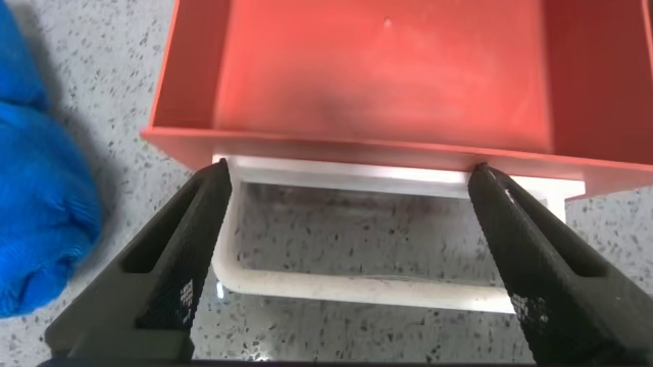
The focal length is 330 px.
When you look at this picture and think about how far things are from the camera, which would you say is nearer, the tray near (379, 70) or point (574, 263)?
Looks like point (574, 263).
